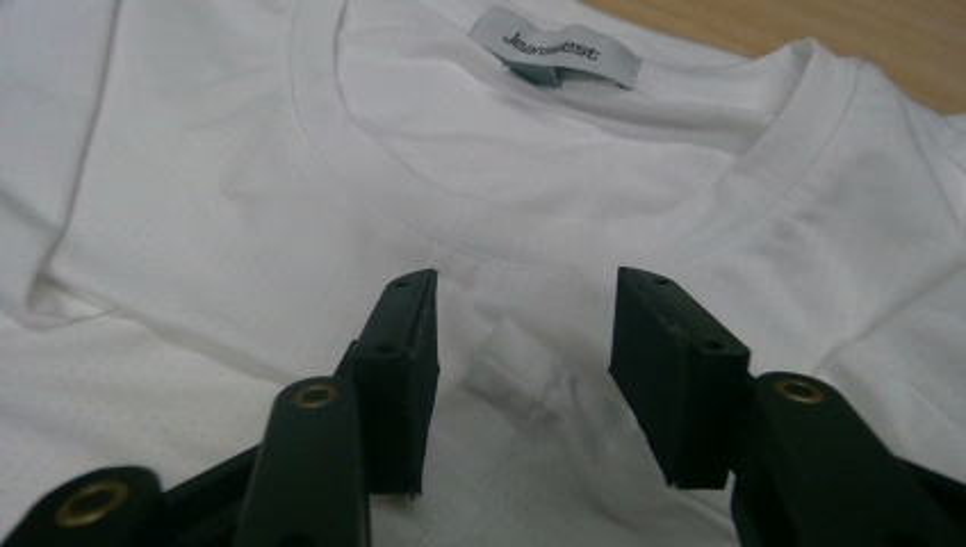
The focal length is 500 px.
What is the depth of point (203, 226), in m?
0.131
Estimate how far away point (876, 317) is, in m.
0.116
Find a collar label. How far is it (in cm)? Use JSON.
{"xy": [554, 46], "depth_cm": 16.7}
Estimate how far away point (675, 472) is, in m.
0.074
